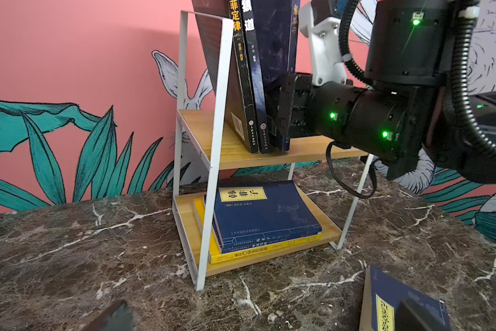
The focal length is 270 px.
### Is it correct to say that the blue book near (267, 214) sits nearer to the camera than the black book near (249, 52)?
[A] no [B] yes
[A] no

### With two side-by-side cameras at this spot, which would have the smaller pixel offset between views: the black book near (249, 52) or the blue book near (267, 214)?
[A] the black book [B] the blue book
[B] the blue book

